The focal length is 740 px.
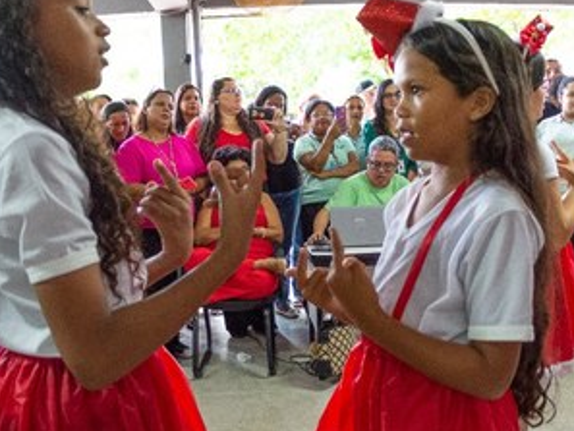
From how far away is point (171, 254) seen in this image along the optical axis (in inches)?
51.5

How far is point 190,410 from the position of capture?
123 cm

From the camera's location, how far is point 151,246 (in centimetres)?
463

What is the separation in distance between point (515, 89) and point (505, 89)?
19 mm

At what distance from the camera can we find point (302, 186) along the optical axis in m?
5.32

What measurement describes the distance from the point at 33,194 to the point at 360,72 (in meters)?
15.4

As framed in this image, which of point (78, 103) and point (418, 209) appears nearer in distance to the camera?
point (78, 103)

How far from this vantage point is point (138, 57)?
965 centimetres

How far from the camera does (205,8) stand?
893cm

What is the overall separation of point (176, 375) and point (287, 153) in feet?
12.8

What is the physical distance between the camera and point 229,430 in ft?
10.9

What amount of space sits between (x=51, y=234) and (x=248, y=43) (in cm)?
1586

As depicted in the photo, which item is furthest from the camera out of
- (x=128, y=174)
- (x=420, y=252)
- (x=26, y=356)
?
(x=128, y=174)

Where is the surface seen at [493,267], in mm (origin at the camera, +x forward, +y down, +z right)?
(1169, 82, 309)

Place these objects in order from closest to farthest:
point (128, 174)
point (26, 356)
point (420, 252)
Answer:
point (26, 356), point (420, 252), point (128, 174)

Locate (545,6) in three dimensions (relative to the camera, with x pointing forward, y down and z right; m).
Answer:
(9.82, -2.57, 3.17)

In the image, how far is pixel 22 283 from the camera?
0.99m

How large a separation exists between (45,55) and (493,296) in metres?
0.75

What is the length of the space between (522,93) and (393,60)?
0.78 ft

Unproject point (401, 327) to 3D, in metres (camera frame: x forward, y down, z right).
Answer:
(1.18, 0.18, 0.17)

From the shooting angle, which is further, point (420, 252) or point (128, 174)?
point (128, 174)

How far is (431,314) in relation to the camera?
126cm

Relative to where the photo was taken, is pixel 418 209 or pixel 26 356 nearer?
pixel 26 356
